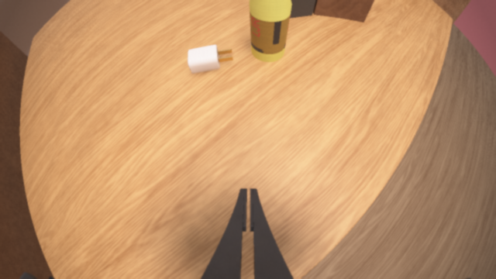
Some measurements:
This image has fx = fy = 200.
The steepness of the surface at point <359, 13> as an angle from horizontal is 90 deg.
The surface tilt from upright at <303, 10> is 0 deg.
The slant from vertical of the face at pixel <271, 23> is 0 deg.
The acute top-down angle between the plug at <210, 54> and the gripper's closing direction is 8 deg.
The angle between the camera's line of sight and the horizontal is 72 deg.
